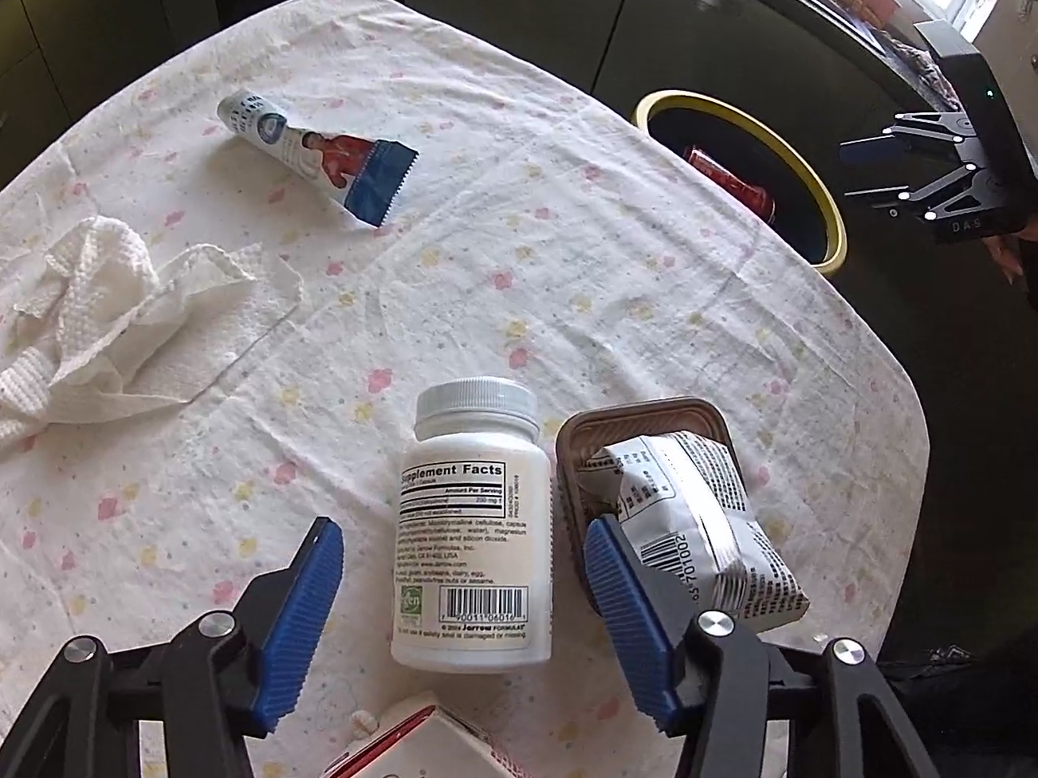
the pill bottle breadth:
4.3 centimeters
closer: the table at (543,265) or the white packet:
the white packet
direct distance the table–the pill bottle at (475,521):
13.3 centimeters
